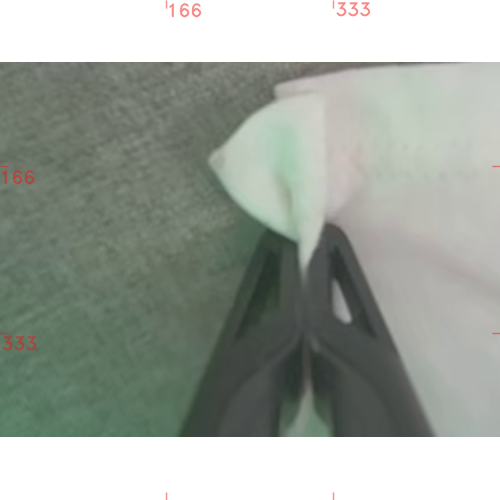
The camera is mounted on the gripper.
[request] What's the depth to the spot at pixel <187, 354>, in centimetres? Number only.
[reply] 10.9
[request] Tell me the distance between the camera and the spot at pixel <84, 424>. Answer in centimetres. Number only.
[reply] 10.8
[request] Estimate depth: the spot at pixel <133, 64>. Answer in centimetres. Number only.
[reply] 10.3
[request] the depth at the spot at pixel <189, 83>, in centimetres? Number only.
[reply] 10.4
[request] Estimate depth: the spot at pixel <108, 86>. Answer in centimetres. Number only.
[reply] 10.3
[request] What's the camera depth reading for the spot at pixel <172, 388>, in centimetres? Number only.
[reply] 10.9
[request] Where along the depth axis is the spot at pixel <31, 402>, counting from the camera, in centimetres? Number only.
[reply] 10.6
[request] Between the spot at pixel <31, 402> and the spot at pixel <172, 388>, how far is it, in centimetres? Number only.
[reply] 2.1
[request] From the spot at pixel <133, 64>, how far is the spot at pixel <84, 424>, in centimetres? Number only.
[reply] 5.8
